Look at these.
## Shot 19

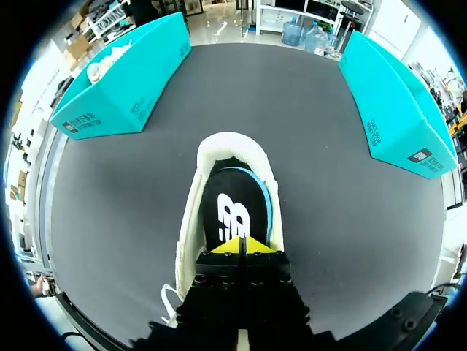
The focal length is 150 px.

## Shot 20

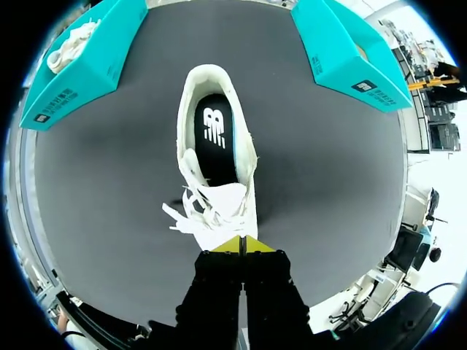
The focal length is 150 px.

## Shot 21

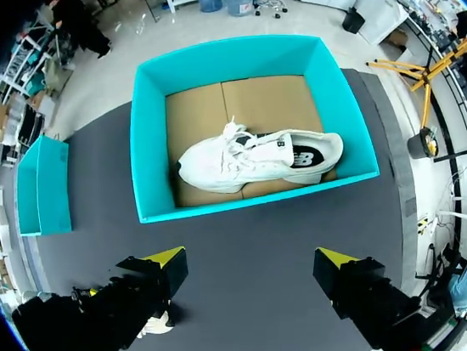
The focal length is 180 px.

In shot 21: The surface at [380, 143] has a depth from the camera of 351 millimeters.
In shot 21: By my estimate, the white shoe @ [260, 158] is 262 millimeters from the camera.
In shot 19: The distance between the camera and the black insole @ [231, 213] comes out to 108 millimeters.
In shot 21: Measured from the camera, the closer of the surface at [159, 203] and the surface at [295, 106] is the surface at [159, 203].
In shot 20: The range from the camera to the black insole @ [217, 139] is 205 millimeters.
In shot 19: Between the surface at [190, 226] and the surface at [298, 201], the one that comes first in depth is the surface at [190, 226].
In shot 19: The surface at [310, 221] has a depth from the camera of 185 millimeters.
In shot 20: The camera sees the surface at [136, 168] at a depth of 216 millimeters.
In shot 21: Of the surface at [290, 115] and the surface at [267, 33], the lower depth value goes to the surface at [290, 115].
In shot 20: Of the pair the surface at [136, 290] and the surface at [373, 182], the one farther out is the surface at [373, 182].
